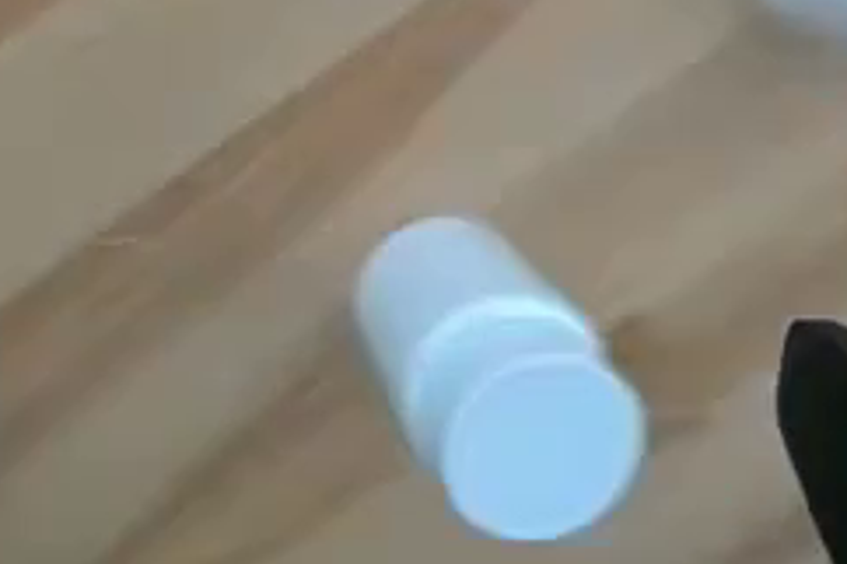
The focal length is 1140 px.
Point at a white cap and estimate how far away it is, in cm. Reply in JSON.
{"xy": [512, 404], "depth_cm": 19.7}
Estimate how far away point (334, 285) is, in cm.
26.1
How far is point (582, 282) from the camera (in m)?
0.27
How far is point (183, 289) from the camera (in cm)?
25.6
